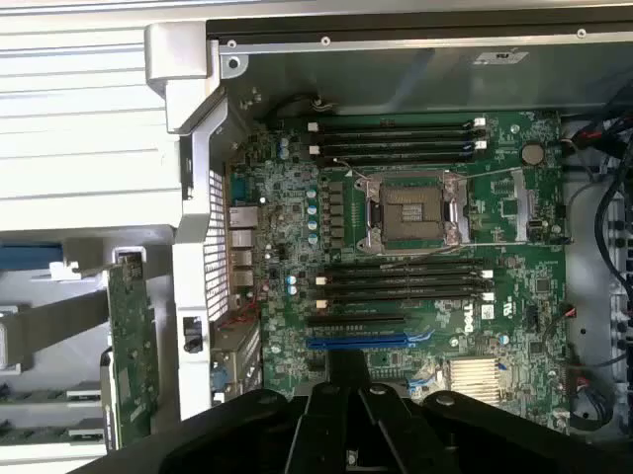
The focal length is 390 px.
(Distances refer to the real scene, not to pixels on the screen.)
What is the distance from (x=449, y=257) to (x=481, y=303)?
0.172 ft

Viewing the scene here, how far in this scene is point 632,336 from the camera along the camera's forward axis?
346 millimetres

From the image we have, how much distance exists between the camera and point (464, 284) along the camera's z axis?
355 mm

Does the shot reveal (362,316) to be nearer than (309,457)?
No

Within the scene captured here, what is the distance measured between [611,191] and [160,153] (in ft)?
1.365

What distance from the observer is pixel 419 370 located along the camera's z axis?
1.184ft

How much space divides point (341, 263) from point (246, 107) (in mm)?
159

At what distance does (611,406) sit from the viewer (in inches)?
14.13

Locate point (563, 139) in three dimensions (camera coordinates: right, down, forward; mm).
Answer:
(229, -94, 357)

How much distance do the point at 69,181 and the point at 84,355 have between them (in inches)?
6.76

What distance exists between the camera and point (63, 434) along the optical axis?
1.192 feet

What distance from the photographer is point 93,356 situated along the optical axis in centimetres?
37.1

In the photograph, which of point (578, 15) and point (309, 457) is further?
point (578, 15)

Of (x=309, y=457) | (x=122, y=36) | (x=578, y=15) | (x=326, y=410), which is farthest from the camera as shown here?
(x=122, y=36)

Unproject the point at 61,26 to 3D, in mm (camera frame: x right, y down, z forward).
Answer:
(-249, -211, 377)

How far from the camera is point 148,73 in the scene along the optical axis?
0.684 ft

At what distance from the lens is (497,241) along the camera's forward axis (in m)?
0.356
